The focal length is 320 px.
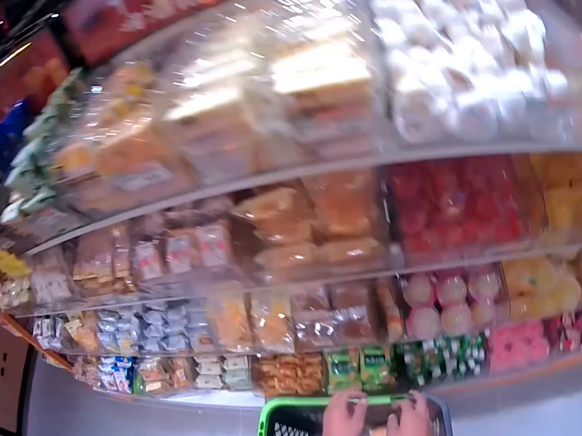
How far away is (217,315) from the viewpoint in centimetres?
78.3

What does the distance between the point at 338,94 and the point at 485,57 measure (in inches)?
8.57

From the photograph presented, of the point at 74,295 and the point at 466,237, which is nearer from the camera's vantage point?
the point at 466,237

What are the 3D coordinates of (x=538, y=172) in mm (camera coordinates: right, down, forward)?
(451, -103, 468)

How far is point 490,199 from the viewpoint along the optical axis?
19.54 inches

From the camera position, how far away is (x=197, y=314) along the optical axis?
859 millimetres

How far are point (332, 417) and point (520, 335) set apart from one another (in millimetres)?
681

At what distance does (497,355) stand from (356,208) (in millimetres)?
669

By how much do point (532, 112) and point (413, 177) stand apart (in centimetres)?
29.7

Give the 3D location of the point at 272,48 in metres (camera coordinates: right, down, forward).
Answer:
(-0.027, -0.186, 0.320)

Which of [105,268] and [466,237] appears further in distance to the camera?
[105,268]

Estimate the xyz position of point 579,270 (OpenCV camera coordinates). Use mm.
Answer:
(757, 114, 593)

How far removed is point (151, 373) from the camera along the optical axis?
3.339 feet

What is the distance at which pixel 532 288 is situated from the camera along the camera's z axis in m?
0.615

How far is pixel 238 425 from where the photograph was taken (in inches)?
49.61

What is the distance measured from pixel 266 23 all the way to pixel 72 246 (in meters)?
0.700

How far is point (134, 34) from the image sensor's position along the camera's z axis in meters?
0.481

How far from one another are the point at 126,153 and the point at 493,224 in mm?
554

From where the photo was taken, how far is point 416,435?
1.302ft

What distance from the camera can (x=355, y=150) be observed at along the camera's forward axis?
0.373m
